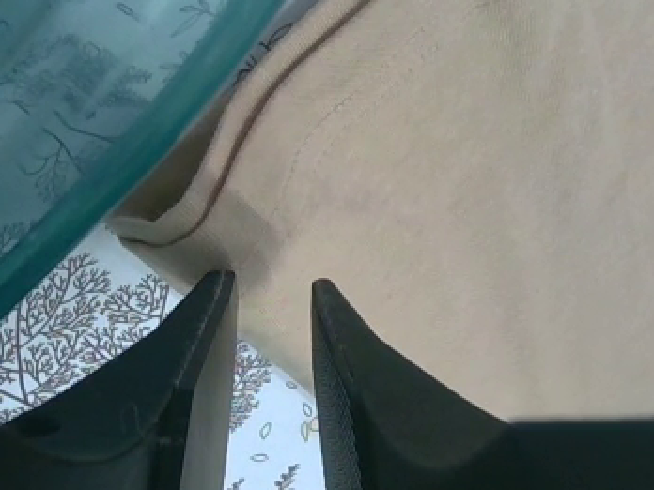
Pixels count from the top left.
**Could you estimate how far pixel (79, 367) is from the camera? (in m) Digits only.**
0.174

**Give the depth of pixel (530, 271) relative to the camera. (in m) Digits only.**
0.241

**Of the two, pixel (538, 156) and pixel (249, 15), which is closest to the camera?**
pixel (249, 15)

**In terms of distance to the camera, which is greater: pixel (2, 457) or pixel (551, 156)?**
pixel (551, 156)

**Is pixel (544, 181) out past 0.4 m from the camera? (yes/no)**
no

